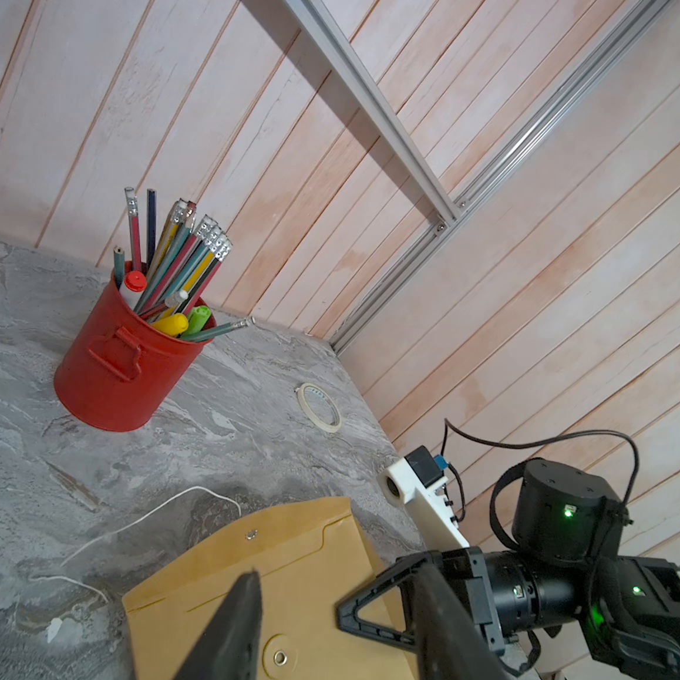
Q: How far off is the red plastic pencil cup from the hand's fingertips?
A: about 284 mm
